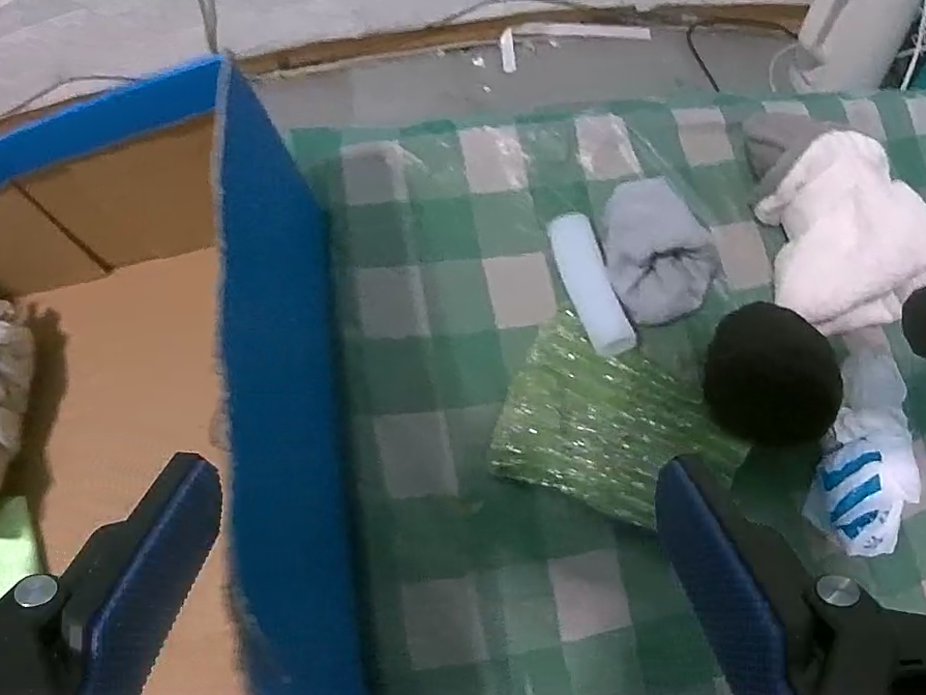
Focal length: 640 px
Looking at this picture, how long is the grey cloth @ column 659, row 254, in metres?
0.065 m

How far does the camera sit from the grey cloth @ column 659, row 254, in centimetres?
25.8 cm

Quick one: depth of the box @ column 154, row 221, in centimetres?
28.0 cm

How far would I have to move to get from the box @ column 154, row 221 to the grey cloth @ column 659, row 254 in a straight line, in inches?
9.1 in

